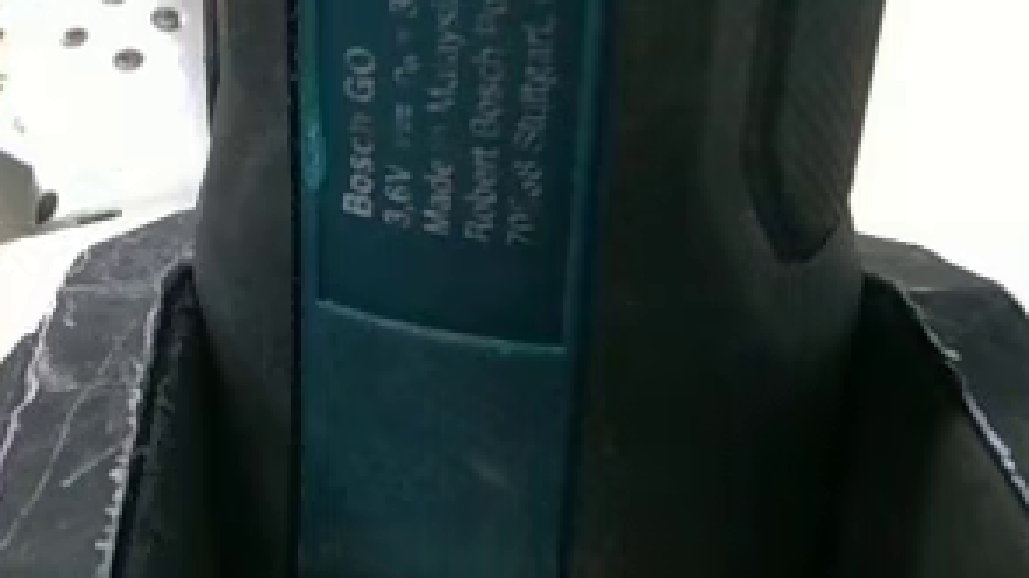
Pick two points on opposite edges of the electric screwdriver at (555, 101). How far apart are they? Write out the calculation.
True span: about 3.1 cm
Endpoints: (215, 101), (862, 101)
Apparent span = 862 - 215 = 647 px
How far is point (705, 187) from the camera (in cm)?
6.3
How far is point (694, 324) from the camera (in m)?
0.066
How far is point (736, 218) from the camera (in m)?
0.065
